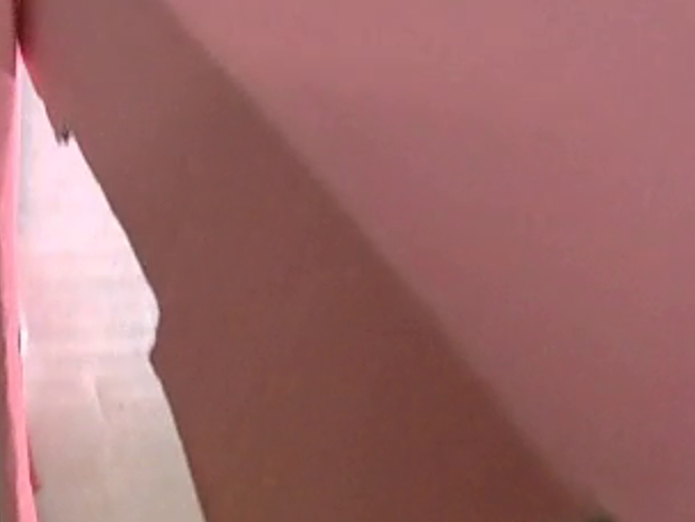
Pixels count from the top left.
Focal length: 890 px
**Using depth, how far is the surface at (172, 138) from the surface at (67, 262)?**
I'd say 6 cm.

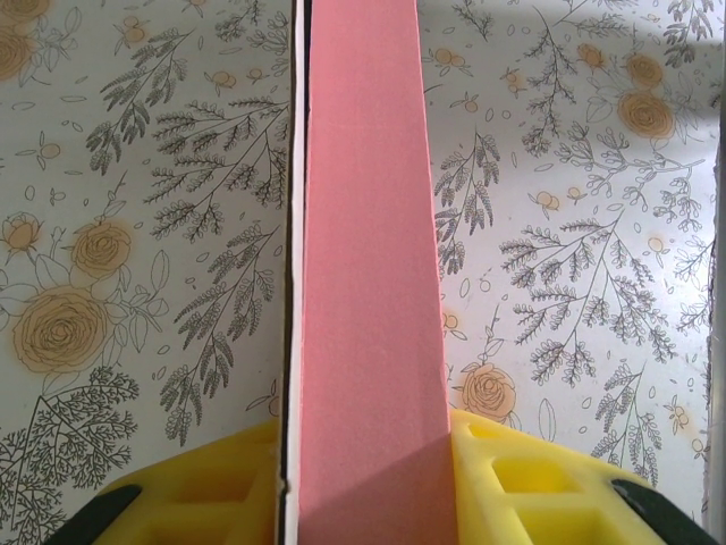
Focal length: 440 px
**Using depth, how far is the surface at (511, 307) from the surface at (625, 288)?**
I'd say 7 cm.

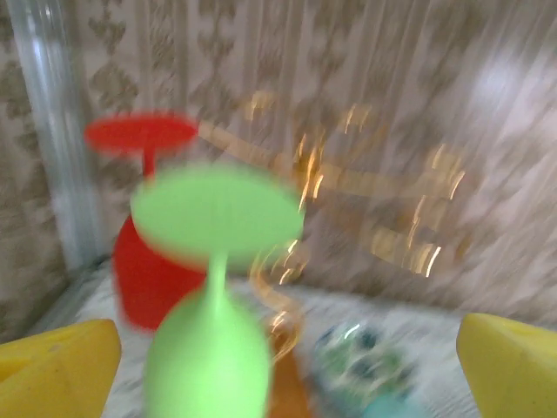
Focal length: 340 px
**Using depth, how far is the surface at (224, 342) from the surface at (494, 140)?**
I'd say 46 cm.

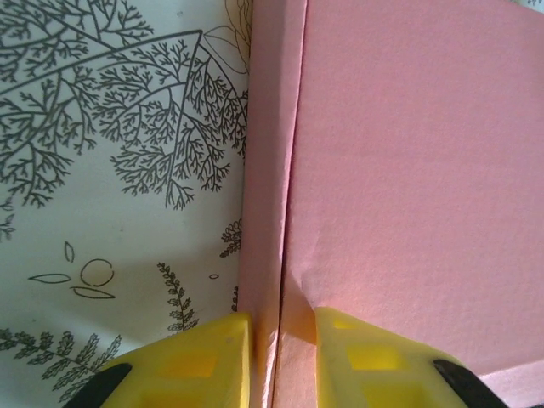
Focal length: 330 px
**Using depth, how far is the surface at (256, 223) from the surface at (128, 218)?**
I'd say 3 cm.

